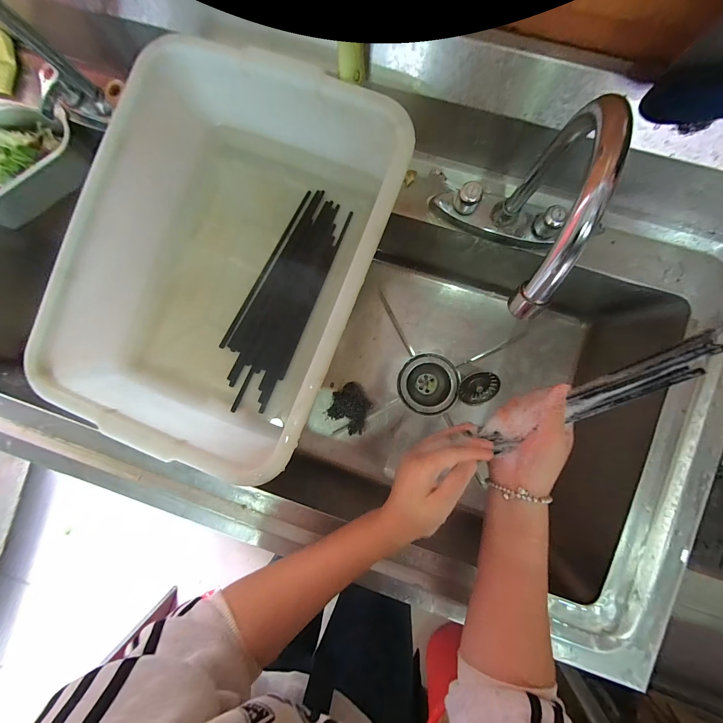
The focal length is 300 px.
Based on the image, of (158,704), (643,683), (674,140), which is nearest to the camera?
(158,704)

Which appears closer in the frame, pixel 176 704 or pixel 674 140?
pixel 176 704

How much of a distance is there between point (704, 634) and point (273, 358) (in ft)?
6.243

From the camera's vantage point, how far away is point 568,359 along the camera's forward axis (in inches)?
21.14

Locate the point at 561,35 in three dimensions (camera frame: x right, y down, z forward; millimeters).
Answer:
(174, -283, 264)

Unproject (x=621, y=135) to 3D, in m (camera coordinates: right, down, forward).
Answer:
(0.144, -0.125, 0.168)

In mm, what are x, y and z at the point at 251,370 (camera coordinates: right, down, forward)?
(-143, 12, 395)

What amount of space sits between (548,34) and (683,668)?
2016mm

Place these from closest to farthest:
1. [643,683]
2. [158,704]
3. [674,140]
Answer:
[158,704] < [674,140] < [643,683]

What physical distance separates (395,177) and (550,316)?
0.419 metres

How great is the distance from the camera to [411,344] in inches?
22.90

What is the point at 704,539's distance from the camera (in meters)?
0.359

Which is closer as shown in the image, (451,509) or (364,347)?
(451,509)

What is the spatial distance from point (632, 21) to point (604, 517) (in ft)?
1.673

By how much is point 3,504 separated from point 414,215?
4.910 ft

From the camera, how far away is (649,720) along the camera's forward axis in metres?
0.760

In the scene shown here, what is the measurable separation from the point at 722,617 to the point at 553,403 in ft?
5.534

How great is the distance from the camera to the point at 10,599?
4.038 feet

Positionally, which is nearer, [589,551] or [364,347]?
[589,551]

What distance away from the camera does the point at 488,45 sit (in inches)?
10.79

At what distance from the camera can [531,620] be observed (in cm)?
28.1

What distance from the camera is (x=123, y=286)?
370mm

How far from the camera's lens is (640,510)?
0.369m
